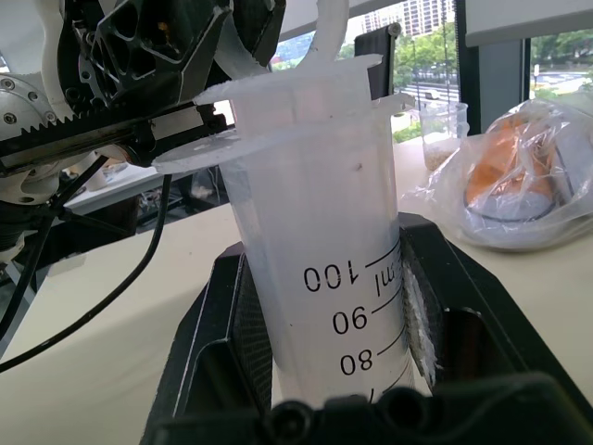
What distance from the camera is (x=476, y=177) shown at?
36.2 centimetres

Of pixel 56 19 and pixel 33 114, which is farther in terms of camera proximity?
pixel 33 114

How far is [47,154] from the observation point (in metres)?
0.11

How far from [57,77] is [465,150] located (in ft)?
1.34

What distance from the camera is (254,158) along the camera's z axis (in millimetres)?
67

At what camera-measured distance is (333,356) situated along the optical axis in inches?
3.05

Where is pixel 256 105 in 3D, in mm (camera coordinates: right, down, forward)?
(-6, -21, 65)

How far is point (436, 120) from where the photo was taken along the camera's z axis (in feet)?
1.74

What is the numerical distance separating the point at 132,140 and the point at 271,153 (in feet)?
0.22

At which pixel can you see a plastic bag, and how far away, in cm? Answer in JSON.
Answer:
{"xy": [519, 185], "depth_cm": 31.8}

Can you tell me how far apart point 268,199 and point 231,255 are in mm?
22

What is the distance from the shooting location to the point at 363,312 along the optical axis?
0.07 meters

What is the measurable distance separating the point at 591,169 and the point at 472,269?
1.099 ft

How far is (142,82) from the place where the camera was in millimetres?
89

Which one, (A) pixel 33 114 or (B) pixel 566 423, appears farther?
(A) pixel 33 114

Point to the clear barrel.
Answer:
(324, 279)

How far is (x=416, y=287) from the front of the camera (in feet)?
0.24

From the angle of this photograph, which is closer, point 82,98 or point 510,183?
point 82,98

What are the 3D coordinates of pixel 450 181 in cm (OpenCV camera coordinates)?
(17.0, -4.4, 38.9)
